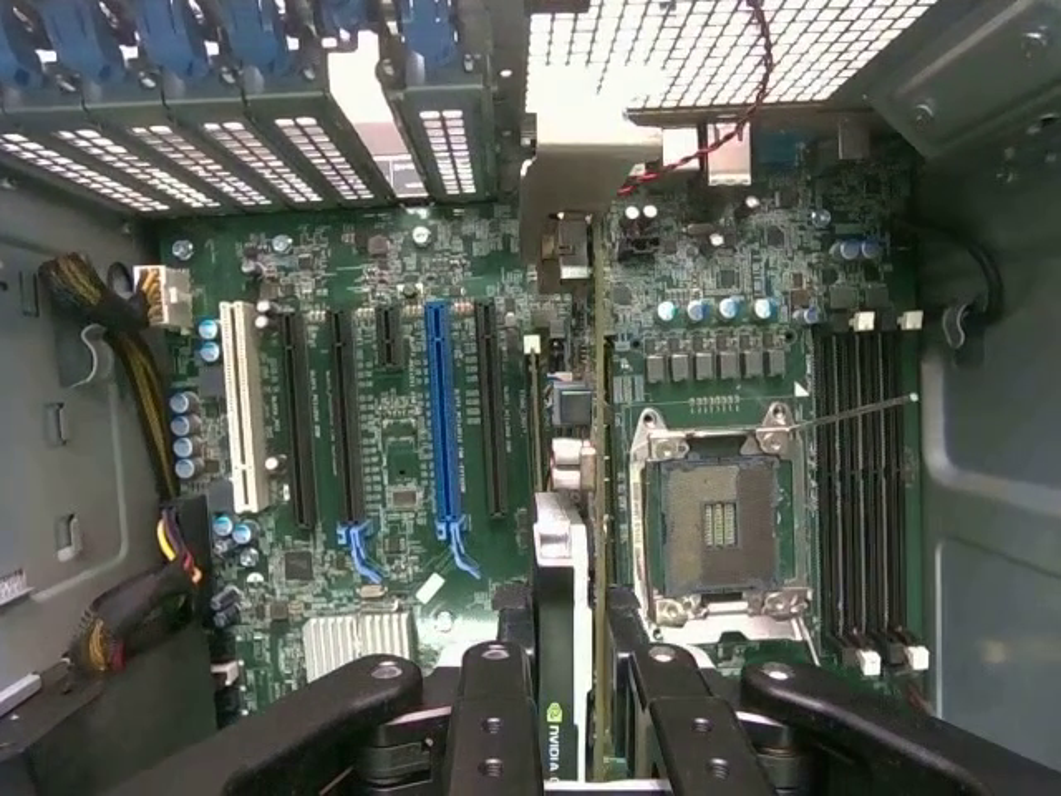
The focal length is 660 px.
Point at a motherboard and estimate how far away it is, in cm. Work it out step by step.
Position in the image: (388, 382)
Edges: (179, 461), (915, 420)
Apparent size = √((915 - 179)² + (461 - 420)²) = 737 px
Actual size ≈ 31.5 cm
Depth = focal length · actual size / apparent size = 660 · 31.5 / 737 = 28.2 cm
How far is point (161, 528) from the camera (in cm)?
24.9
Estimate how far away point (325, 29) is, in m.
0.161
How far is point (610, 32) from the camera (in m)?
0.181
